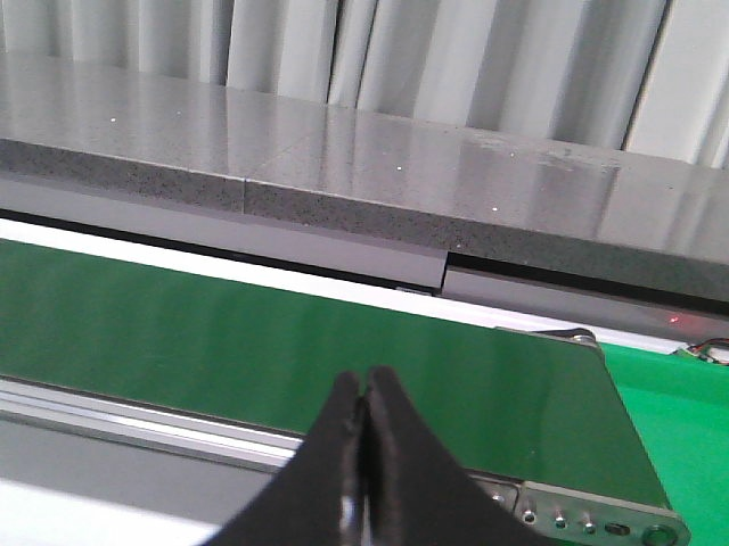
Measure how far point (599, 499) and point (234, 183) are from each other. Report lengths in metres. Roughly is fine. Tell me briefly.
Around 0.44 m, point to point.

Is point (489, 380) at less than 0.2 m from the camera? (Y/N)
N

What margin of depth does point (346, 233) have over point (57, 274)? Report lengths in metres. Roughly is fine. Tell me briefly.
0.20 m farther.

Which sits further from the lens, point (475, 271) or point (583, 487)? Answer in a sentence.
My answer is point (475, 271).

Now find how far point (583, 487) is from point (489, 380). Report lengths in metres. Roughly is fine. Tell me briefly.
Straight line: 0.09 m.

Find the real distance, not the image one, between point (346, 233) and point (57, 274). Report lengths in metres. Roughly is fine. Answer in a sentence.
I get 0.28 m.

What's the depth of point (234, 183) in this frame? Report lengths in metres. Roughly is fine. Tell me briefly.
About 0.59 m.

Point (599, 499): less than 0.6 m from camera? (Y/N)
Y

